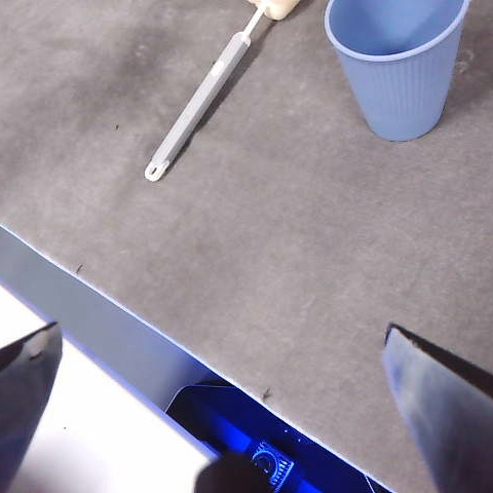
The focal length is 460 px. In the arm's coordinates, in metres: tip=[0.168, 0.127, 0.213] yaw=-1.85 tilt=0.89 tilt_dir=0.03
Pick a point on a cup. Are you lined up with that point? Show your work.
Cup: at (397, 67)
Where the gripper would land if it went straight down: (332, 416)
Error right in the image: about 0.071 m
Error up in the image: about 0.181 m
Image right, in the arm's axes = (cos(yaw), sin(yaw)) = (cos(-1.85), sin(-1.85)) = (-0.276, -0.961)
Image up, in the arm's axes = (-sin(yaw), cos(yaw)) = (0.961, -0.276)
Move = error right * image right + error up * image up = 0.071 * (-0.276, -0.961) + 0.181 * (0.961, -0.276) = (0.154, -0.118) m
New position = tip + move = (0.168, 0.127) + (0.154, -0.118) = (0.322, 0.009) m
Length of the move = sqrt(0.154^2 + (-0.118)^2) = 0.194 m
Lined up (within 0.02 m)? 0.194 >= 0.02, so no
